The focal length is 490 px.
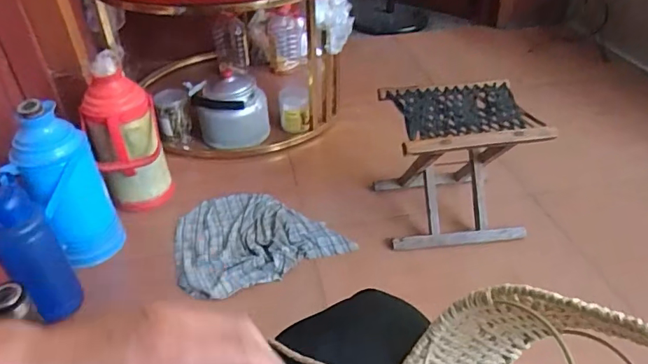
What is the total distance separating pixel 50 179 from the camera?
95.4 cm

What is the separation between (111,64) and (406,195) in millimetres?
774

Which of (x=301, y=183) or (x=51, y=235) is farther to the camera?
(x=301, y=183)

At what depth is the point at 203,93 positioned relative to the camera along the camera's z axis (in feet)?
4.530

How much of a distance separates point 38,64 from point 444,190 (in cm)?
103.4

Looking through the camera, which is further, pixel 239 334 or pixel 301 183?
pixel 301 183

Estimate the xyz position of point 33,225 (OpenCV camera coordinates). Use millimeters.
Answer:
(-519, 78, 869)

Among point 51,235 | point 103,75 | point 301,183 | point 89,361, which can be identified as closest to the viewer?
point 89,361

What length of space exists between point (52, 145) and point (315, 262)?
58.9 centimetres

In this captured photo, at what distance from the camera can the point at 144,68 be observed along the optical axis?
1866 millimetres

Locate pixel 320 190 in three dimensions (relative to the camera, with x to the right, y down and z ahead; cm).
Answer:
(-0.9, 2.2, 133.6)

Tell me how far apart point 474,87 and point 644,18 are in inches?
39.65

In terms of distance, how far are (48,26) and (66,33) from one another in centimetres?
4.1

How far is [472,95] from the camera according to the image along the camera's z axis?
112.3cm

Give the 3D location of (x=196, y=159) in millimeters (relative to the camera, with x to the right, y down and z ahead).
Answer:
(-365, -65, 1398)

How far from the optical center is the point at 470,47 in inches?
73.36

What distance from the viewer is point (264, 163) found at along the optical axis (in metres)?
1.404

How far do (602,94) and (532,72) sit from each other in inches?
9.18

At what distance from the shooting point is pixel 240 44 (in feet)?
5.866

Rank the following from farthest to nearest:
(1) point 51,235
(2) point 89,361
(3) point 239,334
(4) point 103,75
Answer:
1. (4) point 103,75
2. (1) point 51,235
3. (3) point 239,334
4. (2) point 89,361

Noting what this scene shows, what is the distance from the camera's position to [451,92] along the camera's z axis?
1121mm

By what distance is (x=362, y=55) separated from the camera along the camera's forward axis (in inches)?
70.95
